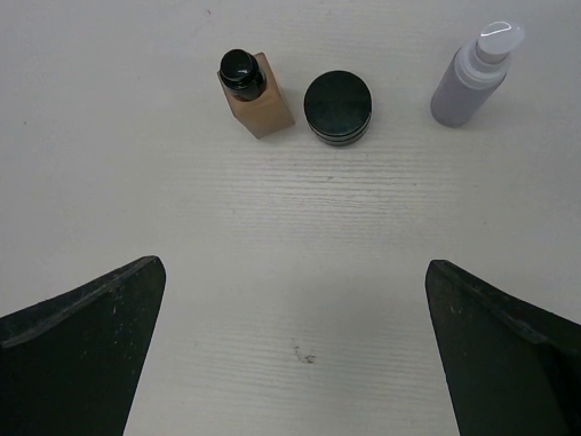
Q1. Express the loose black compact's location in a fingertip-centered frame whose axes match the camera (x forward, y right, z up). Units: cm.
A1. (14.0, 2.3, 8.8)

